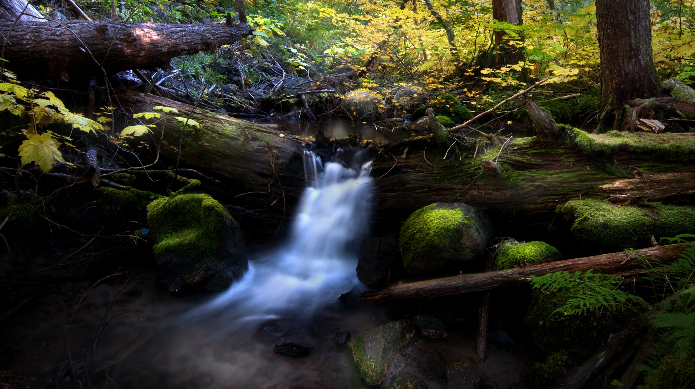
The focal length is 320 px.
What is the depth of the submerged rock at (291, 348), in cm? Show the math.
Endpoints: (274, 345), (310, 352)
Physical span ≈ 35.2 cm
Span in the image = √((310 - 274)² + (352 - 345)²) = 37 px
Distance = focal length · physical span / span in the image = 320 · 35.2 / 37 = 304.4 cm
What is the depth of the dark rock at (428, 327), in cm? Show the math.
Endpoints: (414, 322), (447, 333)
Physical span ≈ 33.3 cm
Span in the image = √((447 - 414)² + (333 - 322)²) = 35 px
Distance = focal length · physical span / span in the image = 320 · 33.3 / 35 = 304.5 cm
